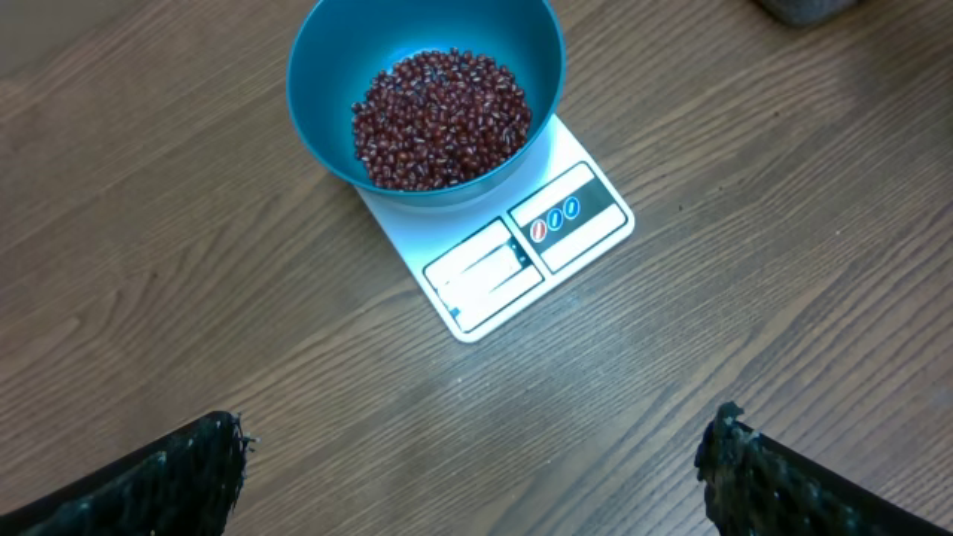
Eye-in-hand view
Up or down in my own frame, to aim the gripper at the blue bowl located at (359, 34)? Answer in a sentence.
In gripper coordinates, the vertical direction toward the blue bowl located at (359, 34) is up.

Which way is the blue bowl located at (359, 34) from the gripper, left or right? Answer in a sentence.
The blue bowl located at (359, 34) lies to the gripper's left.

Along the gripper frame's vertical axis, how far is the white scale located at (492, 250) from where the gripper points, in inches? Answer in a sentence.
For the arm to point straight at the white scale located at (492, 250), its up/down shift in the end effector's frame is 2.6 inches down.

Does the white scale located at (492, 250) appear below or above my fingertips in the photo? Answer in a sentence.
In the photo, the white scale located at (492, 250) is above the fingertips.

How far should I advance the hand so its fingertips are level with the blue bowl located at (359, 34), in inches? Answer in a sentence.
Moving straight along its axis, the tool tip reaches the level of the blue bowl located at (359, 34) after 11.8 inches.

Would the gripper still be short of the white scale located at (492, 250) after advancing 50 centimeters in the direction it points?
No

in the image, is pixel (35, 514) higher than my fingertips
No.

